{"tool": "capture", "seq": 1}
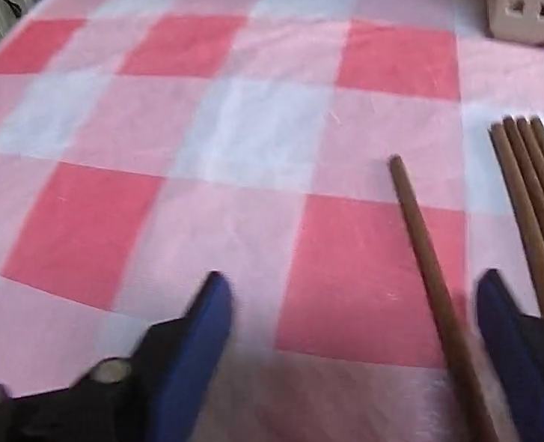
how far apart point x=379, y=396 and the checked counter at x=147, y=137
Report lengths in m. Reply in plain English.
The checked counter at x=147, y=137 lies at a distance from point x=379, y=396 of about 0.138 metres.
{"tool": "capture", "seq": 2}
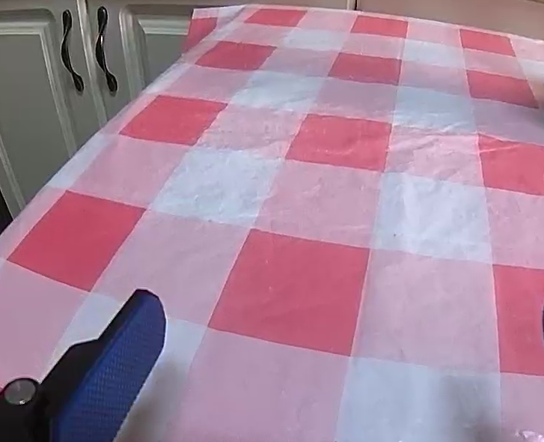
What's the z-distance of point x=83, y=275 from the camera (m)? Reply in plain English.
Point x=83, y=275 is at a depth of 0.199 metres.
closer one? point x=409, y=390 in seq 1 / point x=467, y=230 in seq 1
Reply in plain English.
Looking at point x=409, y=390 in seq 1 and point x=467, y=230 in seq 1, the camera sits closer to point x=409, y=390 in seq 1.
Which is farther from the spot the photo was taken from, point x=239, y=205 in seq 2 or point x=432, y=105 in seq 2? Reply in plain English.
When point x=239, y=205 in seq 2 and point x=432, y=105 in seq 2 are compared by camera distance, the farther is point x=432, y=105 in seq 2.
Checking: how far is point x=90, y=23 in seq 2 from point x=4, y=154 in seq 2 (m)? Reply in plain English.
Straight-line distance, point x=90, y=23 in seq 2 to point x=4, y=154 in seq 2: 0.421 metres.
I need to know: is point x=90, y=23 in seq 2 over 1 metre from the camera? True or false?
false
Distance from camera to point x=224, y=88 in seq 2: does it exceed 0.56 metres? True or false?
false
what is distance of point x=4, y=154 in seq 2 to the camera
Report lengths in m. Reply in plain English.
The depth at point x=4, y=154 in seq 2 is 0.849 metres.
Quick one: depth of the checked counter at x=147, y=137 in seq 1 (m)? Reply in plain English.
The checked counter at x=147, y=137 in seq 1 appears at a camera distance of 0.192 metres.
